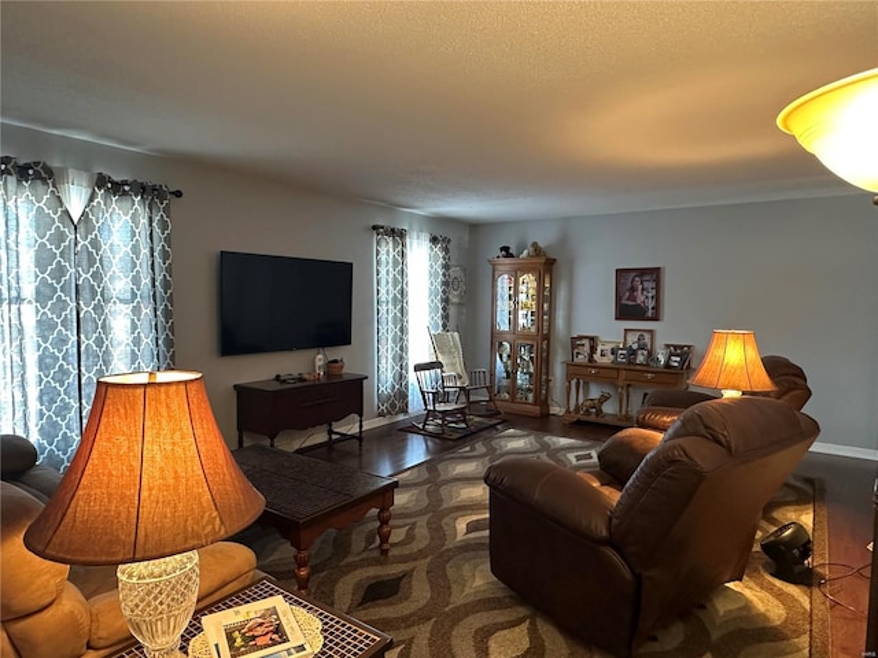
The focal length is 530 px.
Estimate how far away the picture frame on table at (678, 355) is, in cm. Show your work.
Edge pixels: (664, 356), (692, 356)
Actual size ≈ 29.9 cm
Size in the image = 692 - 664 = 28 px
Depth = focal length * actual size / size in the image = 530 * 29.9 / 28 = 566.0 cm
